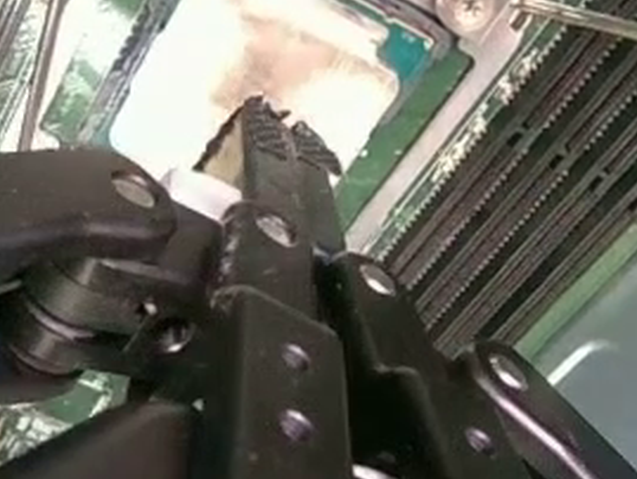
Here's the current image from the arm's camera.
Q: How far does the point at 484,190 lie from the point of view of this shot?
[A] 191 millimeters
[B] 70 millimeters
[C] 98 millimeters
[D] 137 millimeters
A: A
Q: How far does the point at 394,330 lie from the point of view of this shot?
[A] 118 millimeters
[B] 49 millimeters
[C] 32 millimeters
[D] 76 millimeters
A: A
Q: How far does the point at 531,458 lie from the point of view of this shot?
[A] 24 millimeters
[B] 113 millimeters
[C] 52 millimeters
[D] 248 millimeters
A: B
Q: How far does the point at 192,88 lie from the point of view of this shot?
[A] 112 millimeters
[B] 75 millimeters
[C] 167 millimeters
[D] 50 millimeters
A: C
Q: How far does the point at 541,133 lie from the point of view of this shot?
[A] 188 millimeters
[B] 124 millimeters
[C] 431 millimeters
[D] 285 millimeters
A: A
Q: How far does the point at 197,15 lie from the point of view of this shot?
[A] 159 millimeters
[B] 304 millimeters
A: A
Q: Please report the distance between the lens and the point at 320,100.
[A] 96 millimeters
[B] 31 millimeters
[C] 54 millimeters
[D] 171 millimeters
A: D
